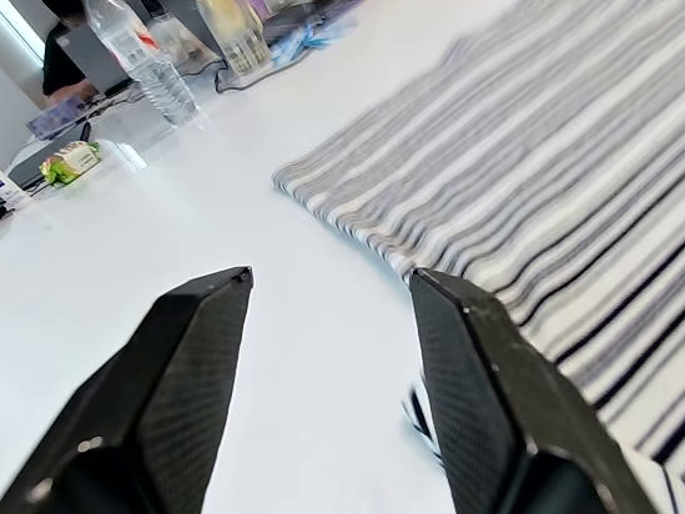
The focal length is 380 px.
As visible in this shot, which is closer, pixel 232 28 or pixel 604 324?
pixel 604 324

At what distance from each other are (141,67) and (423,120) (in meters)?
0.476

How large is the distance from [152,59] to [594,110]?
58.7 cm

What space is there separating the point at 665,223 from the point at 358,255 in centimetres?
15.0

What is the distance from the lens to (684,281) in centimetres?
14.8

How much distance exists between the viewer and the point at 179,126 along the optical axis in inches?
24.85

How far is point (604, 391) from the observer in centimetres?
13.3

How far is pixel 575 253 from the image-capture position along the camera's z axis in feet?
0.573

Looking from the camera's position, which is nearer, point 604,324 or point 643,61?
point 604,324

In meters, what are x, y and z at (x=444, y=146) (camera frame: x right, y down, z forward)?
(0.074, -0.080, 0.276)

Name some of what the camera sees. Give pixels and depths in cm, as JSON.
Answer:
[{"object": "table stand plastic bottles", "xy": [129, 48], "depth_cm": 54.8}, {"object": "striped cloth", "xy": [563, 180], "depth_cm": 20.7}]

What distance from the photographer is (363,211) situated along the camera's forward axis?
10.31 inches

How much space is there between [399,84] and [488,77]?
3.67 inches

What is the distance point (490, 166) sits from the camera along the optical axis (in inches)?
9.44

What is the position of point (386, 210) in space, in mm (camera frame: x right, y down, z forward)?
(29, -31, 253)

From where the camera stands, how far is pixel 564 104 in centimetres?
25.2

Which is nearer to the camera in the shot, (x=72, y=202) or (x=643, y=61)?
(x=643, y=61)

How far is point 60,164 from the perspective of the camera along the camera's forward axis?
25.97 inches
